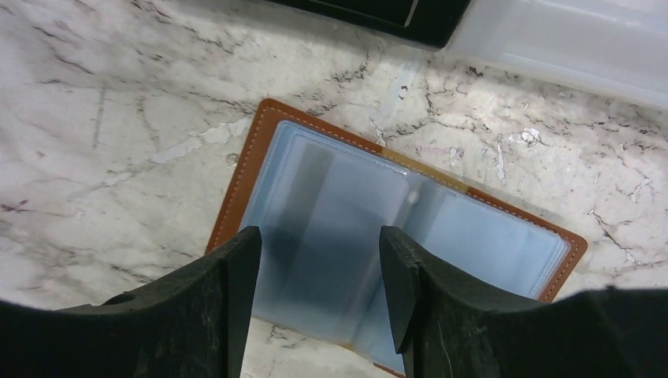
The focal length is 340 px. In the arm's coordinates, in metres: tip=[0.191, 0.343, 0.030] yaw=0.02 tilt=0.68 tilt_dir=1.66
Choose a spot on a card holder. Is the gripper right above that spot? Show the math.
Card holder: pixel (323, 187)
Where the gripper would land: (323, 225)
Offset right in the picture ≈ 0.000 m
Offset up in the picture ≈ 0.018 m
Picture right, in the arm's axes = (cos(yaw), sin(yaw)) = (cos(0.02), sin(0.02)) = (1.000, 0.020)
Picture up, in the arm's axes = (-sin(yaw), cos(yaw)) = (-0.020, 1.000)
Move = offset right × picture right + offset up × picture up = 0.000 × (1.000, 0.020) + 0.018 × (-0.020, 1.000) = (0.000, 0.018) m
Goal = tip + move = (0.191, 0.343) + (0.000, 0.018) = (0.191, 0.361) m
Length of the move = √(0.000² + 0.018²) = 0.018 m
Lined up (within 0.02 m)? 0.018 < 0.02, so yes
